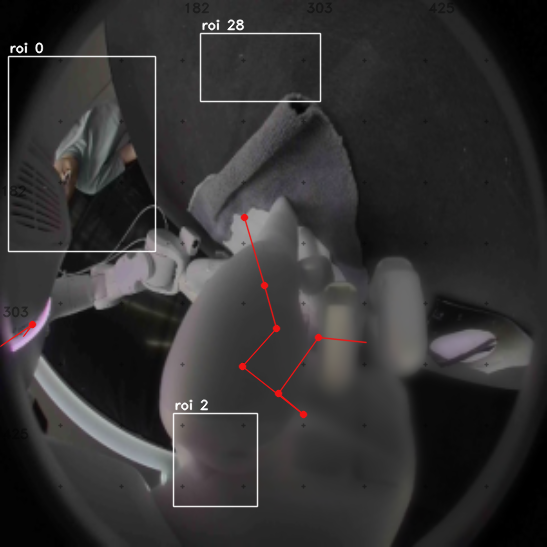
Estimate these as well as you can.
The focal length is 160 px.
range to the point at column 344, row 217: 4 inches
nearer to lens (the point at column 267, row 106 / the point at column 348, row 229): the point at column 267, row 106
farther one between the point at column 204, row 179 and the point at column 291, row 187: the point at column 204, row 179
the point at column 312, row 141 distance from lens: 3 inches
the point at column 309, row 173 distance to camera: 3 inches
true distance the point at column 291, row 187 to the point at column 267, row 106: 2 inches
